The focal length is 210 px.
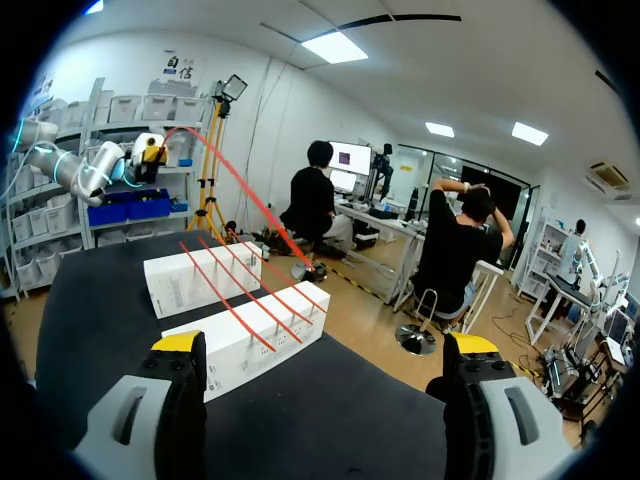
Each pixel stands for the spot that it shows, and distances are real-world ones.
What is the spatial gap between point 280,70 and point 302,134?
112.9 centimetres

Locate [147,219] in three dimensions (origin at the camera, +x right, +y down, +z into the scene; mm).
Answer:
(-1540, -216, 1335)

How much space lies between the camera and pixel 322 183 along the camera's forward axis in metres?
1.735

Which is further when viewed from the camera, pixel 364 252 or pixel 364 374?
pixel 364 252

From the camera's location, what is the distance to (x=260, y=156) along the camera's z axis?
102.55 inches

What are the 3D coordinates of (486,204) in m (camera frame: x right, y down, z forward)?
(0.922, -0.228, 0.932)

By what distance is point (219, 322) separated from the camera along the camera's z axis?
248mm

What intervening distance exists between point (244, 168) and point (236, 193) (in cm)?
34.5

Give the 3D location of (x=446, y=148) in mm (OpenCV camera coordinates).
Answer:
(3343, -2645, 4685)

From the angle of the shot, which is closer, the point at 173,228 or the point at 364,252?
the point at 173,228

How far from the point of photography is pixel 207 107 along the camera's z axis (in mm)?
1415

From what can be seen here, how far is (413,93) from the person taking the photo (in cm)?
242.9

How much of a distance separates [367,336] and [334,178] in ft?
6.290

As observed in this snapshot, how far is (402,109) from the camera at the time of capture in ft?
10.695

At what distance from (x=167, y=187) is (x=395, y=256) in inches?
134.24

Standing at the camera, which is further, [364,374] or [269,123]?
[269,123]

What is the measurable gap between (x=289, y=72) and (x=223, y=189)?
1.984 meters

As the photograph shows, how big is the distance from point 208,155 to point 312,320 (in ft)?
6.129

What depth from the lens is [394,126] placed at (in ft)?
14.986

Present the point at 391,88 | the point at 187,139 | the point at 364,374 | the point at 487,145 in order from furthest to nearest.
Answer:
1. the point at 487,145
2. the point at 391,88
3. the point at 187,139
4. the point at 364,374

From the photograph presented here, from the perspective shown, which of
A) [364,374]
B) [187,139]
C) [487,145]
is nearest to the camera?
[364,374]

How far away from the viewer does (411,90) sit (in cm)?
235.2

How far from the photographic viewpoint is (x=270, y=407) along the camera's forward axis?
0.234 metres
